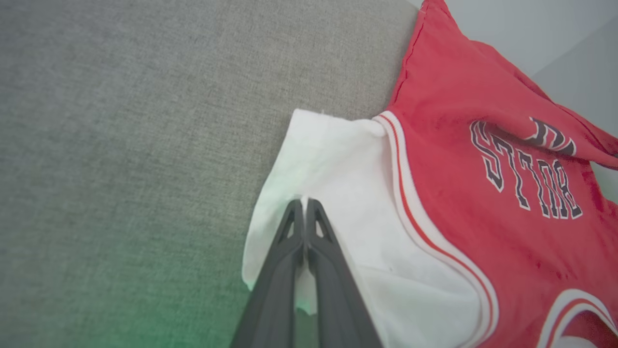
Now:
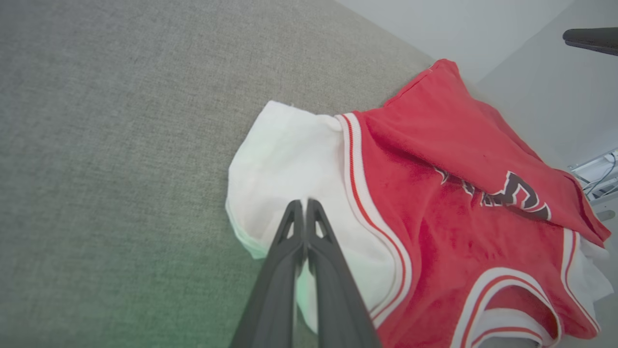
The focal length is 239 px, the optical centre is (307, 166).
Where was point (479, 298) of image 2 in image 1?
[555, 325]
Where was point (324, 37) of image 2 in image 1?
[387, 24]
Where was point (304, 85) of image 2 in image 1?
[371, 77]
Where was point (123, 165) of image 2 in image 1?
[185, 158]
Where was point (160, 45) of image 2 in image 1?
[221, 24]
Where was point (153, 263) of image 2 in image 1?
[217, 273]
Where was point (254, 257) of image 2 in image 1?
hidden
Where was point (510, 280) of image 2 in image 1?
[584, 304]
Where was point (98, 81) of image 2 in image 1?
[156, 61]
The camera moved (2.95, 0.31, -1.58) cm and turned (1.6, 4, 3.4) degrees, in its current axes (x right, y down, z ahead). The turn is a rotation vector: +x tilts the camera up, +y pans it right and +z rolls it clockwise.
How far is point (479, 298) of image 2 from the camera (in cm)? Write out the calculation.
In image 1: (555, 325)
Lens distortion: too large to triangulate
Estimated depth ≈ 15.7 cm
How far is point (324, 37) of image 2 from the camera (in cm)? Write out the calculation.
In image 1: (387, 24)
Lens distortion: small
Without the rotation = (387, 24) rotated by (-1.6, -4, -3.4) degrees = (360, 32)
Disparity in x = 360 - 324 = 36 px
Pixels from centre = 360 - 307 = 53 px
Depth = (focal length × move right - pixels from centre × move ahead) / disparity = (239 × 2.95 - 53 × (-1.58)) / 36 = (705.05 - (-83.74)) / 36 = 788.79 / 36 = 21.9 cm
